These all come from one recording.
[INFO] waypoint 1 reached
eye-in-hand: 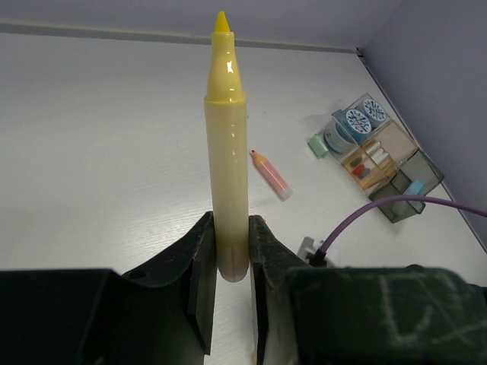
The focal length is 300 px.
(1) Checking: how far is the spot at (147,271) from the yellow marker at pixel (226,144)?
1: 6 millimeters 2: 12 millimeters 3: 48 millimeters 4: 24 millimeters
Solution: 3
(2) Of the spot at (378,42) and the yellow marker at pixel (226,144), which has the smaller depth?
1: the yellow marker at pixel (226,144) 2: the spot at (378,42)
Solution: 1
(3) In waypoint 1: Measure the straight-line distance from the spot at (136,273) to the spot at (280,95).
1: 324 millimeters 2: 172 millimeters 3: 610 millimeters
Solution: 3
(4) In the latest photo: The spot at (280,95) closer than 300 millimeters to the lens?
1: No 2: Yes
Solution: 1
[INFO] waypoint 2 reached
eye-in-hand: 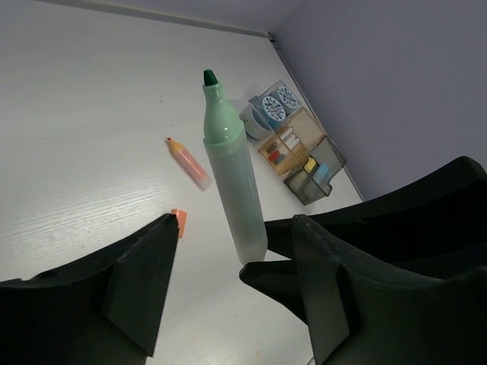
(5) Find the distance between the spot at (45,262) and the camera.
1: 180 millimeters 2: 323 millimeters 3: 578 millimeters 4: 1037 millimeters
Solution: 2
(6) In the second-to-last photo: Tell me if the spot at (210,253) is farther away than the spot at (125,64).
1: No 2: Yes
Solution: 1
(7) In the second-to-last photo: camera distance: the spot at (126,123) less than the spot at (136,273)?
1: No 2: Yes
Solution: 1
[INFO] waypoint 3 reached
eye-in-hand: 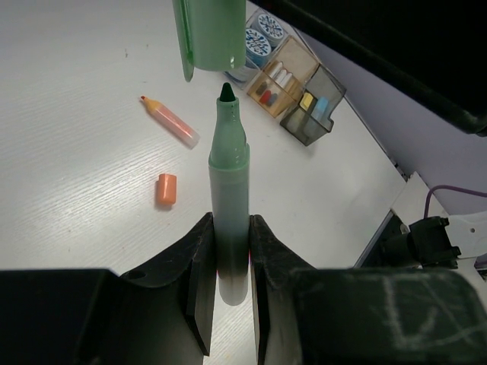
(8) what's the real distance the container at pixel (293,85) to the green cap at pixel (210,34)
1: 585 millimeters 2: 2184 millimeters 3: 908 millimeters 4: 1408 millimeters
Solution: 1
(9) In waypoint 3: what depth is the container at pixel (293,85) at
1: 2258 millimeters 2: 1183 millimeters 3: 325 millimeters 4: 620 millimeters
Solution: 4
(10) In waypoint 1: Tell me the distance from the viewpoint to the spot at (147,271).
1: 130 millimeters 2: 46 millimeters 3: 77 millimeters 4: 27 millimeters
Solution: 3
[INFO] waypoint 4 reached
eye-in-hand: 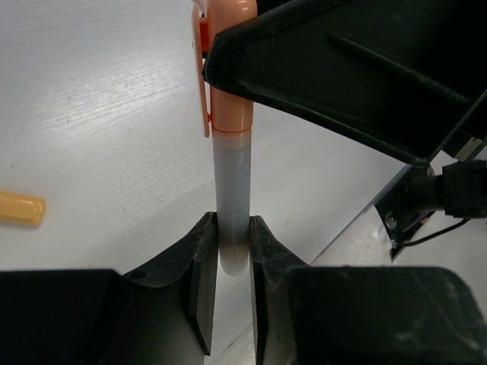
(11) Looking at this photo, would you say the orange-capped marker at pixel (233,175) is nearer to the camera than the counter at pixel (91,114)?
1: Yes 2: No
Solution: 1
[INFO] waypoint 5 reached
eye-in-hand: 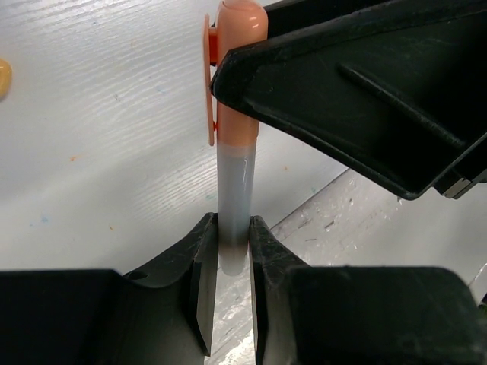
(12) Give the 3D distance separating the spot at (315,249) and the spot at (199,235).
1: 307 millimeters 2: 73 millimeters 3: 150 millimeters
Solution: 1
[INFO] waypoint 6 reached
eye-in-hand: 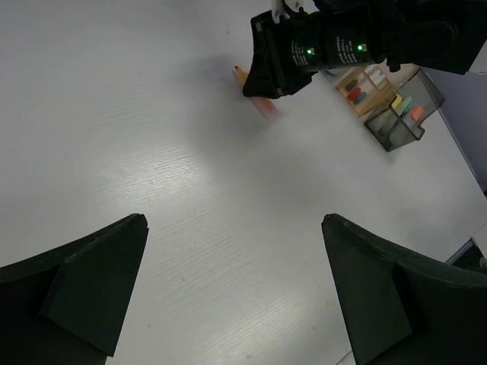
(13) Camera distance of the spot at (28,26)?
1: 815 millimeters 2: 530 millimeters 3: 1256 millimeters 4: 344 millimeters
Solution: 4
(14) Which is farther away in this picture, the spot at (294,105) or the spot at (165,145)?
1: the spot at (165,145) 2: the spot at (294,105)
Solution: 2
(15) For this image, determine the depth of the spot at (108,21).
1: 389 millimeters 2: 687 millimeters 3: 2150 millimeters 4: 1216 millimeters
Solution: 1
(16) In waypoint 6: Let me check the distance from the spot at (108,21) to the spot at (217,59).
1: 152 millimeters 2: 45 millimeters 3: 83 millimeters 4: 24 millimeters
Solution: 1
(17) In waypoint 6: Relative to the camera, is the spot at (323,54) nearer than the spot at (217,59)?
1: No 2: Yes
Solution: 2
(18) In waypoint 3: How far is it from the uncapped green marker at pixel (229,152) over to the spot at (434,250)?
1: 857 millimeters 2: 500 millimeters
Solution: 2
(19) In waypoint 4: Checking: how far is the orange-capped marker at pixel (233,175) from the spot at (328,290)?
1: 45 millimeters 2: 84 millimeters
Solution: 2
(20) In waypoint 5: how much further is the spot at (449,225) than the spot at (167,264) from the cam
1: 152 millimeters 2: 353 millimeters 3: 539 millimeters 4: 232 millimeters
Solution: 3
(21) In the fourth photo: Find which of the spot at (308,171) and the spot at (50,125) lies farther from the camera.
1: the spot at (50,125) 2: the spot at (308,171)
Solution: 2
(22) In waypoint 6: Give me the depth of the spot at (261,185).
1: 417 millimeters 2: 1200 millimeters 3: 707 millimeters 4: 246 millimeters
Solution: 1
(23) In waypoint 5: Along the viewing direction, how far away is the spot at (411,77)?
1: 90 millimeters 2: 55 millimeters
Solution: 1
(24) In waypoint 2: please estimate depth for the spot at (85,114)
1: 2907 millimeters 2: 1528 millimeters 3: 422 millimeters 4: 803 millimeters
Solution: 3
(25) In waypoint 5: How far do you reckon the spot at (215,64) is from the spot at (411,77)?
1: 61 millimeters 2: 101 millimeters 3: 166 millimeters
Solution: 1
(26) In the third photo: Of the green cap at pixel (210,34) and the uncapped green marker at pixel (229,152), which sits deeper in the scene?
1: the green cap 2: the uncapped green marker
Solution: 2
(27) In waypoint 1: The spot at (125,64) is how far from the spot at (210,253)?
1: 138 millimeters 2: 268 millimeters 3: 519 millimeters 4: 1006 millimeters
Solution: 3
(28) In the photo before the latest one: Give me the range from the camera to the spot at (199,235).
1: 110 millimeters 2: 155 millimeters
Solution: 1
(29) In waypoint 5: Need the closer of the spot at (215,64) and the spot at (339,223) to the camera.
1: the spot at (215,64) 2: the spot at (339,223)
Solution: 1
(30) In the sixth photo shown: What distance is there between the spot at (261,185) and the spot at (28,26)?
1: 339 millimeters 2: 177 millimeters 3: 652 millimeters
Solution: 1
